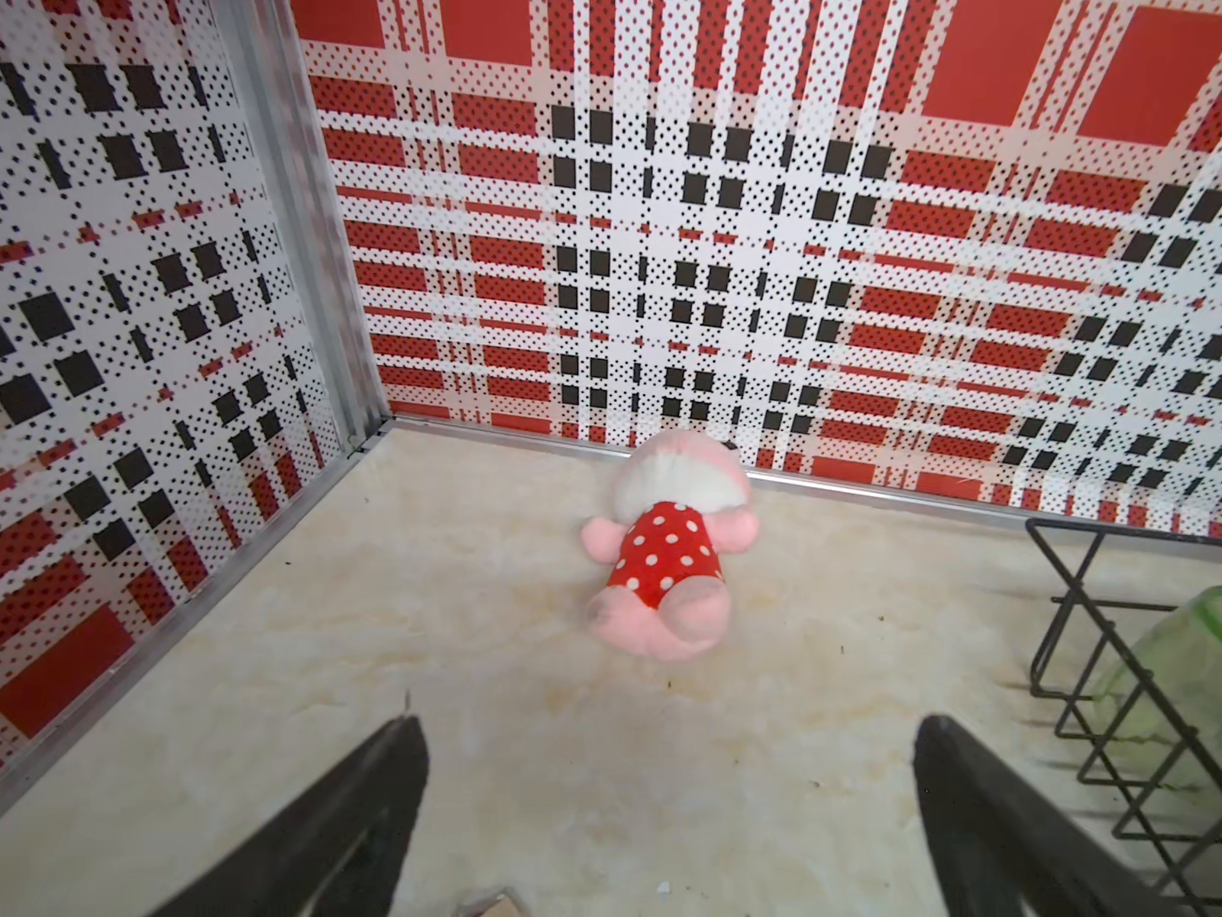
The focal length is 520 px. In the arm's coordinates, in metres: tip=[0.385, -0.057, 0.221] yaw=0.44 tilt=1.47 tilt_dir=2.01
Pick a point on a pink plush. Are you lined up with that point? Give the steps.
Pink plush: at (667, 555)
Spot straight below the gripper: below the image
Offset right in the image ≈ 0.016 m
Offset up in the image ≈ 0.199 m
Image right, in the arm's axes = (cos(yaw), sin(yaw)) = (cos(0.44), sin(0.44)) = (0.905, 0.426)
Image up, in the arm's axes = (-sin(yaw), cos(yaw)) = (-0.426, 0.905)
Move = offset right × image right + offset up × image up = 0.016 × (0.905, 0.426) + 0.199 × (-0.426, 0.905) = (-0.070, 0.187) m
Target = tip + move = (0.385, -0.057) + (-0.070, 0.187) = (0.315, 0.130) m
Distance to move = √((-0.070)² + 0.187²) = 0.200 m
Lined up (within 0.02 m)? 0.200 ≥ 0.02, so no
